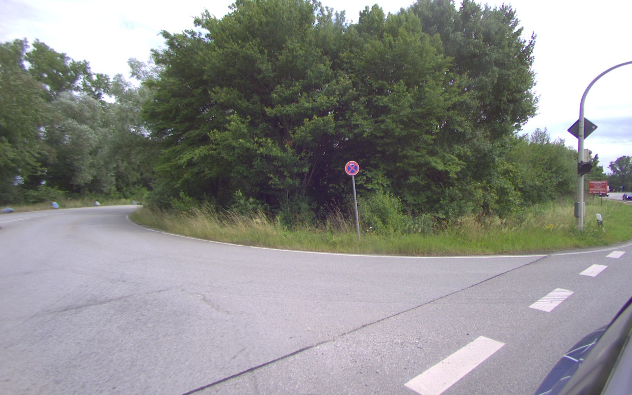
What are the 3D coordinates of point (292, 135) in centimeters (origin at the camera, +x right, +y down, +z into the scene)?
(-73, -210, 1229)

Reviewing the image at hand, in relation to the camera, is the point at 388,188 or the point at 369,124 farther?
the point at 388,188

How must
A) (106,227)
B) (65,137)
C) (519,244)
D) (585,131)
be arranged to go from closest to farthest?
(519,244), (585,131), (106,227), (65,137)

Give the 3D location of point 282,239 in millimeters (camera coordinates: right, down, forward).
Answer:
(-883, 1331, 9862)

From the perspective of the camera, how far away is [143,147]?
91.7 ft

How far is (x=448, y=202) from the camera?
1265 cm

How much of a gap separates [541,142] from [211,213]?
28.5m

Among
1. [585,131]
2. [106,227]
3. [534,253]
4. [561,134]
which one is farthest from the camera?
[561,134]

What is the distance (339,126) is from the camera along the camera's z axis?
1278 centimetres

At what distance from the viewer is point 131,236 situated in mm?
11847

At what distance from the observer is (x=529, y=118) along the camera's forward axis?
1485 cm

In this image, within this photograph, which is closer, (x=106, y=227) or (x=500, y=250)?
(x=500, y=250)

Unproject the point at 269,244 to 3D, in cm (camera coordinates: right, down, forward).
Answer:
(-126, 146, 972)

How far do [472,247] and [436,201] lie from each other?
5.12 m

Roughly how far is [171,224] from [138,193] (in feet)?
146

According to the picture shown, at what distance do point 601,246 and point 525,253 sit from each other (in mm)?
3102

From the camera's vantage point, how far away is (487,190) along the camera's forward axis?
48.7 ft

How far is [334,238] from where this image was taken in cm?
947

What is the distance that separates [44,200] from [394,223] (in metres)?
39.8

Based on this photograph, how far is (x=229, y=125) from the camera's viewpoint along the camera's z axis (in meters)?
12.8

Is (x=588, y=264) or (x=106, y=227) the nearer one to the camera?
(x=588, y=264)

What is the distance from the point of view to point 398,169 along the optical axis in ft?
49.6

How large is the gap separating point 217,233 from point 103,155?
20.6m
